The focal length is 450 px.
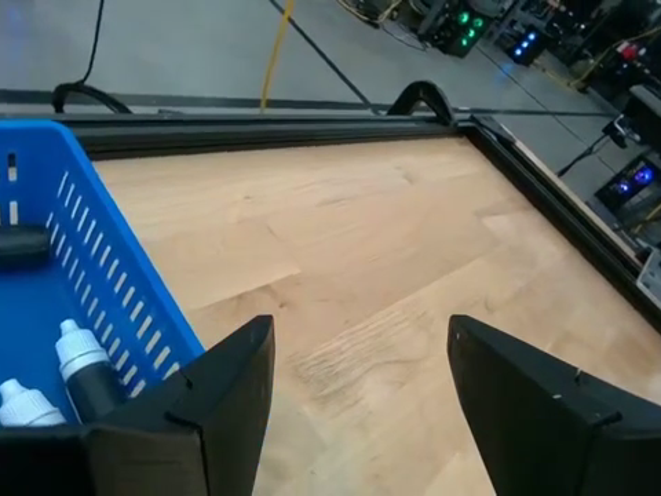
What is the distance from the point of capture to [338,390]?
0.245 m

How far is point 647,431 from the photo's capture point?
0.187 feet

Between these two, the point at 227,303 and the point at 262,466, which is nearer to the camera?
the point at 262,466

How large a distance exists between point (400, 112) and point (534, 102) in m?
4.845

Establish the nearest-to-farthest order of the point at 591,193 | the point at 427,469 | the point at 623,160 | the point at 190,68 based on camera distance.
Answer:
the point at 427,469 < the point at 190,68 < the point at 591,193 < the point at 623,160

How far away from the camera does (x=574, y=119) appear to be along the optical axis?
4755mm

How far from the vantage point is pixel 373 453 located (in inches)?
9.08

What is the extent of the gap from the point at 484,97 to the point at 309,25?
72.77 inches

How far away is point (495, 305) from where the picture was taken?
0.383 m

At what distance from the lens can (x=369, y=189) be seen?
399 mm

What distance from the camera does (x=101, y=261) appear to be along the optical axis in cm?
17.8

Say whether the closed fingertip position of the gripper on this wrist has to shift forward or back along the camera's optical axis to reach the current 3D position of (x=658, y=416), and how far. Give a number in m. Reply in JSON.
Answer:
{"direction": "back", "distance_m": 0.048}

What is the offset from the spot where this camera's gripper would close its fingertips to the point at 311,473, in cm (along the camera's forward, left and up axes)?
(9.7, 1.6, -8.5)

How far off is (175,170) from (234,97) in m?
1.874

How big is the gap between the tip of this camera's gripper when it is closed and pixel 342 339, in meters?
0.165

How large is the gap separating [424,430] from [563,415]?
0.210 m

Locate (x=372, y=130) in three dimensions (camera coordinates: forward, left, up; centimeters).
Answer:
(45.1, -4.2, 11.8)

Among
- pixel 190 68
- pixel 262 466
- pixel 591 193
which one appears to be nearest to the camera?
pixel 262 466

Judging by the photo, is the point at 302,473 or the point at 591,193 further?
the point at 591,193

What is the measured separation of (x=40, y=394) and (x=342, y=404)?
14.2 cm

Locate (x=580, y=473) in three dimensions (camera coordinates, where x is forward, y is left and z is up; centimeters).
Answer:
(6.2, -3.5, -3.1)

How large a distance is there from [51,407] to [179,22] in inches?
96.38

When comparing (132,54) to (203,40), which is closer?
(132,54)

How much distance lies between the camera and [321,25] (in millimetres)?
3218

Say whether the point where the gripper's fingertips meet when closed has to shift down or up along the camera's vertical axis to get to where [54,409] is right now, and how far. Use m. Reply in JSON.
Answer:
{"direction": "down", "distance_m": 0.040}

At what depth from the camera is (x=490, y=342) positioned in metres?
0.089

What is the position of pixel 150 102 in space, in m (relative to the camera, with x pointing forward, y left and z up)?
(1.694, 0.691, 0.557)
